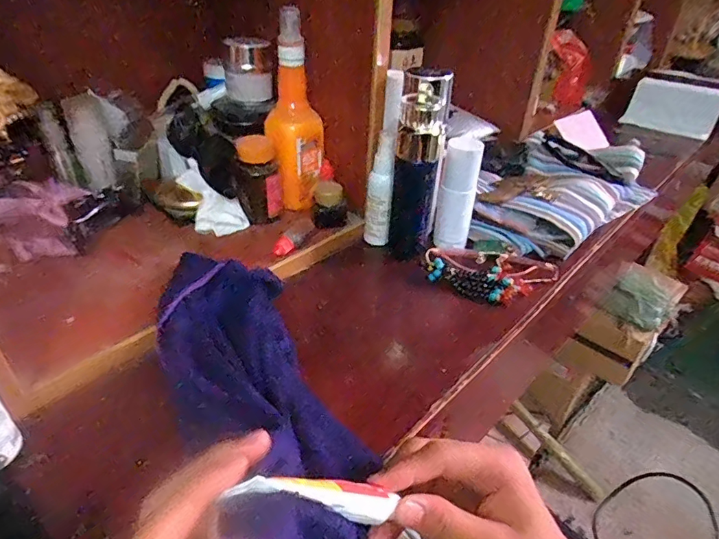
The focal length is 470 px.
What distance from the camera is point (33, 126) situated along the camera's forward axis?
0.490 metres

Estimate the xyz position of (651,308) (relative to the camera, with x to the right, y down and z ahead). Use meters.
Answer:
(0.579, 0.078, 0.937)

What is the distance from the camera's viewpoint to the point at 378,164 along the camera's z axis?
48.0 cm

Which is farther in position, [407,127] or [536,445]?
[536,445]

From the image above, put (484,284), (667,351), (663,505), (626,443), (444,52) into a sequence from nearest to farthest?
(484,284)
(444,52)
(663,505)
(626,443)
(667,351)

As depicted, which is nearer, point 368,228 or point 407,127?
point 407,127

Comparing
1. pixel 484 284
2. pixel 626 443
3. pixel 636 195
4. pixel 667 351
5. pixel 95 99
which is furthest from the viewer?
pixel 667 351

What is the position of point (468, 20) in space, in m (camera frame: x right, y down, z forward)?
(0.160, -0.364, 0.691)

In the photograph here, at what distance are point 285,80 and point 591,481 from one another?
1.073 m

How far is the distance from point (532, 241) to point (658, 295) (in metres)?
0.613

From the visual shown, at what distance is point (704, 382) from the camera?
128.9 cm

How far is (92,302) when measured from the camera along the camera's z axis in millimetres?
419

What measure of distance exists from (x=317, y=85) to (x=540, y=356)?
863mm

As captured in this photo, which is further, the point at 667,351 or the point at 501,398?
the point at 667,351

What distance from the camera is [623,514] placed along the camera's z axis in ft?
3.359

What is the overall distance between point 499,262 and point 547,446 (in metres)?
0.748

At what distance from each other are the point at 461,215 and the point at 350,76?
0.597 feet

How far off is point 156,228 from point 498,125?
1.852 feet

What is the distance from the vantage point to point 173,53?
0.534 metres

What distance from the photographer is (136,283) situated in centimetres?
44.0

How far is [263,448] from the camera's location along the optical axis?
213 millimetres

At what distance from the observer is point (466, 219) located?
50.9 centimetres

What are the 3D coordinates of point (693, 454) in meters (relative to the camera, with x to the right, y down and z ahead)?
(0.829, 0.461, 1.173)
